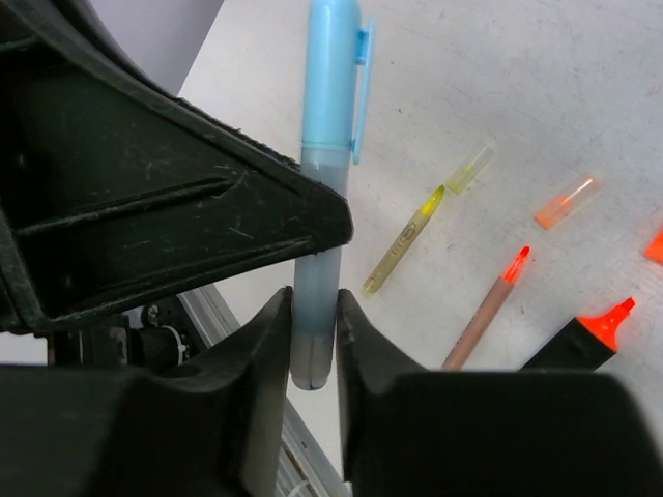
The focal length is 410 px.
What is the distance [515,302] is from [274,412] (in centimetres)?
22.3

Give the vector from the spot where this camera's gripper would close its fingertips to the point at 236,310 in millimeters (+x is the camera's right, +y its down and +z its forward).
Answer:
(-97, 43, 289)

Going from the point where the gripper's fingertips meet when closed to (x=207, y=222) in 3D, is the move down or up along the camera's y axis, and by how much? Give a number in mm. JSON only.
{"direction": "up", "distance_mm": 25}

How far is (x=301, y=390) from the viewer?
0.372 metres

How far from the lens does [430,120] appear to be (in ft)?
1.061

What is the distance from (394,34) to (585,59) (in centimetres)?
16.0

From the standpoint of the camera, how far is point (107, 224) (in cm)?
10.2

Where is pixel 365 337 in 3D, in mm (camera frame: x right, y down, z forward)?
(8, 20, 99)

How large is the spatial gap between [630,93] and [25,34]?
297 mm

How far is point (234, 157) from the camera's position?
0.104m

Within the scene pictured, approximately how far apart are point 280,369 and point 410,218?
0.788 feet

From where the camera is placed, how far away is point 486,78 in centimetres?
30.0

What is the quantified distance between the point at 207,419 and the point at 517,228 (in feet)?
0.880

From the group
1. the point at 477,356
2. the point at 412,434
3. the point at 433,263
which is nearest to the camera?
the point at 412,434

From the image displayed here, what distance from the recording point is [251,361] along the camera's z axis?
8.3 centimetres

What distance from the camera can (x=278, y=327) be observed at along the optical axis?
0.108 meters

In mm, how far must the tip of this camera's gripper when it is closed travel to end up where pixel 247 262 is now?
46

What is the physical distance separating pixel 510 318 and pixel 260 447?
236mm

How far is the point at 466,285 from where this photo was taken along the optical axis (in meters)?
0.290

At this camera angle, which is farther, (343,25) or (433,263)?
(433,263)

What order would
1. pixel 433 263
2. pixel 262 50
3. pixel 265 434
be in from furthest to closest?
pixel 262 50 → pixel 433 263 → pixel 265 434

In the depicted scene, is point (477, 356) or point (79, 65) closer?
point (79, 65)

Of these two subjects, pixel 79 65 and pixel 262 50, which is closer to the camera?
pixel 79 65

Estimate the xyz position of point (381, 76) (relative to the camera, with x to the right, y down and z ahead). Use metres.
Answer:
(0.044, -0.158, 0.358)

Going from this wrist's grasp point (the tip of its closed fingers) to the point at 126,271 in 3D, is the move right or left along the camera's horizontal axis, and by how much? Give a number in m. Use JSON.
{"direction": "left", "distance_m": 0.047}

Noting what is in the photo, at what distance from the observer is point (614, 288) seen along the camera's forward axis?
237 millimetres

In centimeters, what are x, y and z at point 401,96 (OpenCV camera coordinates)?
(5.9, -13.4, 34.2)
